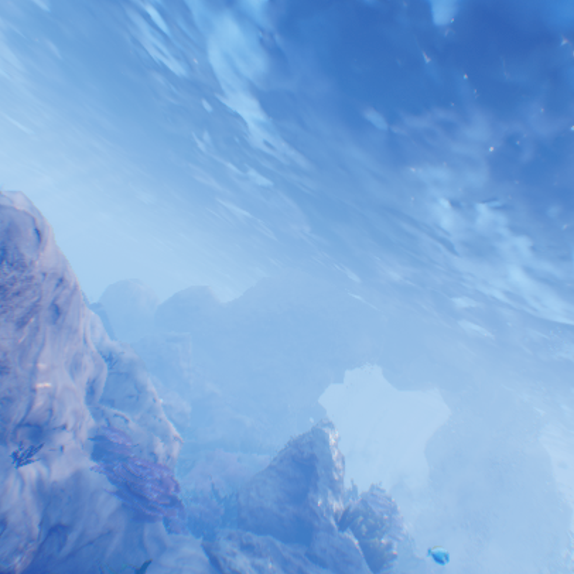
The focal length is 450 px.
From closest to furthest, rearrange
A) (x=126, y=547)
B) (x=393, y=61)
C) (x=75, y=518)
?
(x=75, y=518) < (x=126, y=547) < (x=393, y=61)

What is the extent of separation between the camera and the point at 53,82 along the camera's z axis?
77.3ft

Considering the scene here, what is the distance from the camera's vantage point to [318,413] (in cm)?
3130

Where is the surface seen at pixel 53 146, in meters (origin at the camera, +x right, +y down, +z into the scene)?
(-18.51, -11.30, 36.62)

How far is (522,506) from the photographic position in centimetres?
2967

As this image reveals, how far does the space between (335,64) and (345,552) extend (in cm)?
1222

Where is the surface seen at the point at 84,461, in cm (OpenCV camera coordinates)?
(-411, 354, 963)

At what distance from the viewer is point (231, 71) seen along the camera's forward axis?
14.3 m

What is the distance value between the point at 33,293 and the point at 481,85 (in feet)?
33.5

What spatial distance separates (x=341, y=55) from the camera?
36.5 feet

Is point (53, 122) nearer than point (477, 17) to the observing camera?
No

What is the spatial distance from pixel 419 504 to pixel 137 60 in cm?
5437

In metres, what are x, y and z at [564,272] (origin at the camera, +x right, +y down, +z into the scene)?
(9.39, -0.52, 14.76)

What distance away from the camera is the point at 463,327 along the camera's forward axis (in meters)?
25.2

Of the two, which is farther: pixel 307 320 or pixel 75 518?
pixel 307 320

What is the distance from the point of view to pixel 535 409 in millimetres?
33751

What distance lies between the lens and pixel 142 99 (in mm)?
19776

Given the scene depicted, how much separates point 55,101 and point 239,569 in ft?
86.2

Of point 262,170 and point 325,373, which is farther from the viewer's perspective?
point 325,373

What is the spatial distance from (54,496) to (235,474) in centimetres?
1237

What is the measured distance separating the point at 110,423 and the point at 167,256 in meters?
50.6

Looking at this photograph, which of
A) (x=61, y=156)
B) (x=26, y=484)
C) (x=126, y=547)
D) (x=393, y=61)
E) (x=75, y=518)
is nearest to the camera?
(x=26, y=484)

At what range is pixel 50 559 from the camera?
8.44 m
